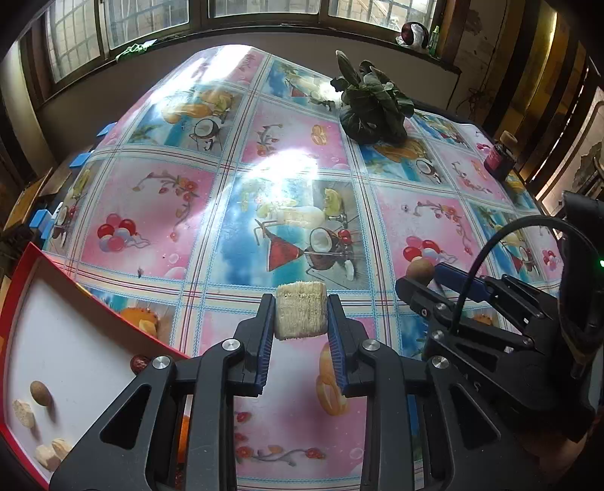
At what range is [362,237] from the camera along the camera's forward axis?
20.4 cm

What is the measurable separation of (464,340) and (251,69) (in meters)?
0.431

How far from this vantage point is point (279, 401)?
0.421ft

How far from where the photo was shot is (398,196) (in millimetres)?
240

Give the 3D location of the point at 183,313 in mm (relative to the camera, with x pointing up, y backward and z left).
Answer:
(-50, -155, 88)

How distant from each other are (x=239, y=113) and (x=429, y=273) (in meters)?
0.287

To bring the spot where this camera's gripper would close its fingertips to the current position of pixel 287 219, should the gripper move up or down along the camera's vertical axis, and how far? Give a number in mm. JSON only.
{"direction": "up", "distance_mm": 59}

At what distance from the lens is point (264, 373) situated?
0.074 m

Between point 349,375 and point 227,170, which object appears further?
point 227,170

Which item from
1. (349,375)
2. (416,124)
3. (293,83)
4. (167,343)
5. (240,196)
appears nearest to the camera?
(349,375)

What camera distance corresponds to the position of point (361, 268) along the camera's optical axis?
186 mm

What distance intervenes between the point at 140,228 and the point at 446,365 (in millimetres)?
246

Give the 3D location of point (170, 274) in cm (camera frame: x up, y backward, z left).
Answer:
(-2.3, -17.1, 10.7)

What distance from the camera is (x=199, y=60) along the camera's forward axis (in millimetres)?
283

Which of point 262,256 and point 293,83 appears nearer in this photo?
point 262,256

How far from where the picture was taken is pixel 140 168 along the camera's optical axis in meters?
0.197

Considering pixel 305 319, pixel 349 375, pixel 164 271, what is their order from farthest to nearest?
pixel 164 271, pixel 305 319, pixel 349 375

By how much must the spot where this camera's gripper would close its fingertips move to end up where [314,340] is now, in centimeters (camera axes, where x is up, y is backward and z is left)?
(-3.0, -2.3, -1.1)

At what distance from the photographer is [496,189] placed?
28.9 centimetres

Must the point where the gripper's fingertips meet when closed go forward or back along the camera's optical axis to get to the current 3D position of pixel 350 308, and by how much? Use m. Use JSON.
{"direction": "forward", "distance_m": 0.037}

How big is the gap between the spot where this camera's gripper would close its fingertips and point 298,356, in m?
0.043

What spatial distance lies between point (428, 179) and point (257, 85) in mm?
285

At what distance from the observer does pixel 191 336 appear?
0.482 ft

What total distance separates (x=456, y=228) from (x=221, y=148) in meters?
0.287

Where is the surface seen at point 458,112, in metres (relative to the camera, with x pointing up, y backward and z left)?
(0.821, -0.993, -0.973)

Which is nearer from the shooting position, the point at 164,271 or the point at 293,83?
the point at 164,271

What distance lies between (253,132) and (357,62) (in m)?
0.983
